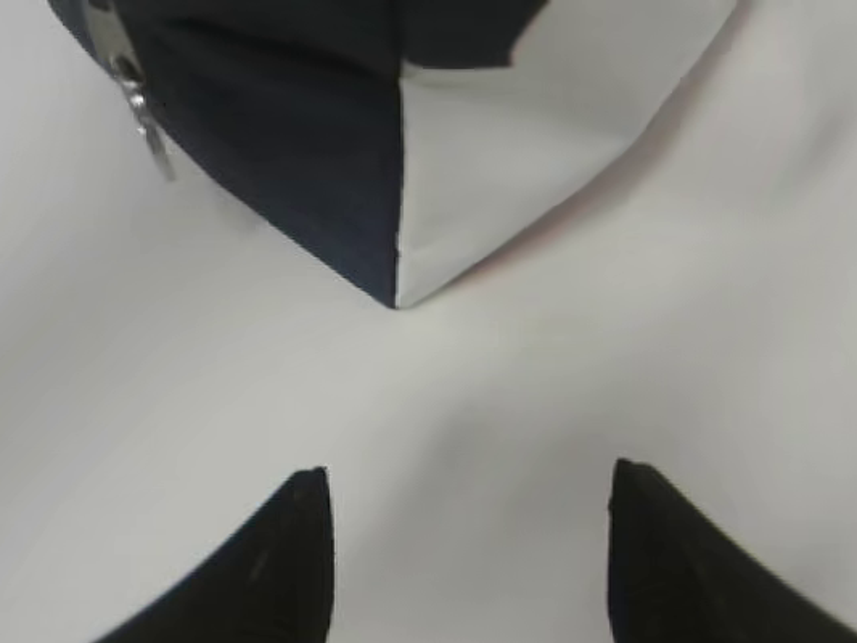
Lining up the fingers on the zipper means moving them 7.0 centimeters to the left and 6.3 centimeters up.
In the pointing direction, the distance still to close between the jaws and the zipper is 7.4 centimeters.
